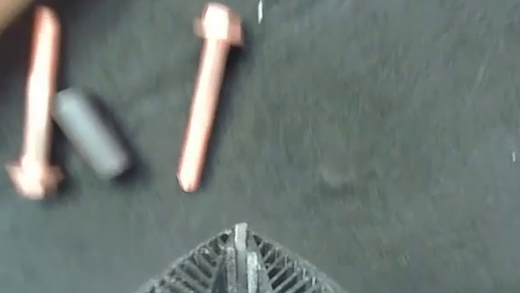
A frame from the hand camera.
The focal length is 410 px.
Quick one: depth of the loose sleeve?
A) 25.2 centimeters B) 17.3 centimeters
B

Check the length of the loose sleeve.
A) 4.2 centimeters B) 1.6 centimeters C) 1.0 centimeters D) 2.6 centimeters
A

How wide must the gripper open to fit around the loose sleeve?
1.9 centimeters.

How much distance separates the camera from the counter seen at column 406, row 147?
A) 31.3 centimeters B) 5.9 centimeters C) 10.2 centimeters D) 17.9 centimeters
D

